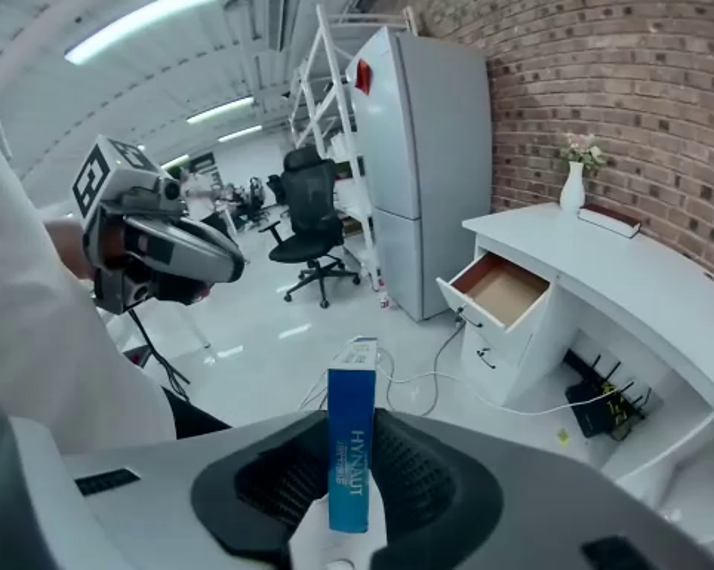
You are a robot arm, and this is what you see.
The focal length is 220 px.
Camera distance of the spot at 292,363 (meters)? approximately 1.36 m
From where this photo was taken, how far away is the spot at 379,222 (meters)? approximately 1.51 m
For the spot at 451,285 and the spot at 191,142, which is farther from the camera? the spot at 191,142
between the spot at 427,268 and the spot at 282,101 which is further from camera the spot at 282,101
